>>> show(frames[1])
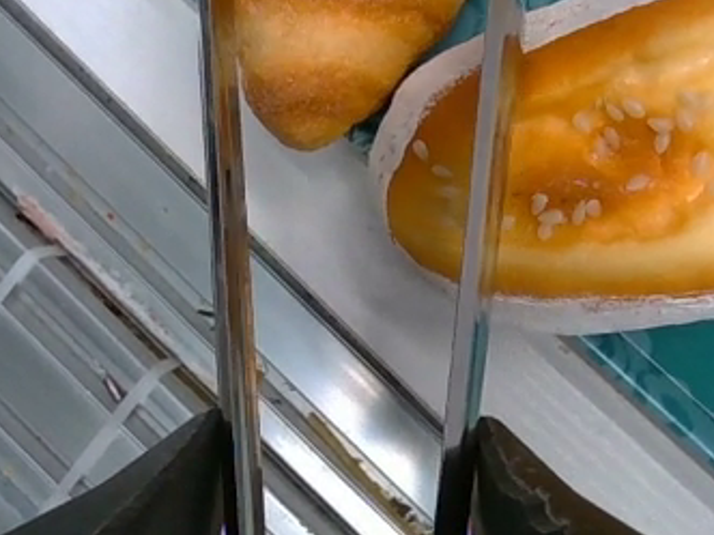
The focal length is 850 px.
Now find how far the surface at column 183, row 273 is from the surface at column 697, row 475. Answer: 15 centimeters
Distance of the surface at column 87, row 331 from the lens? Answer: 25 centimeters
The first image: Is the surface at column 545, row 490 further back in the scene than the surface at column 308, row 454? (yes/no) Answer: no
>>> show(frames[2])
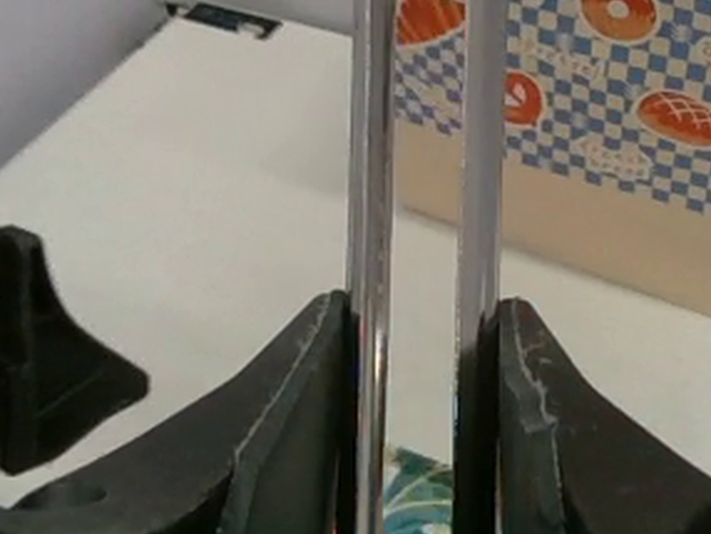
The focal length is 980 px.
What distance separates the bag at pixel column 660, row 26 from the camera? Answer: 54 centimeters
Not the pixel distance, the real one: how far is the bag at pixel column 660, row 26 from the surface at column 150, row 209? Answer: 47 centimeters
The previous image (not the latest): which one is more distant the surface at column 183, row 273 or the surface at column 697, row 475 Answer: the surface at column 183, row 273
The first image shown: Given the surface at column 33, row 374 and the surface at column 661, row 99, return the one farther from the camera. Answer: the surface at column 33, row 374
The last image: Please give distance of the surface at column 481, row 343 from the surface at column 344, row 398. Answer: 2 centimeters
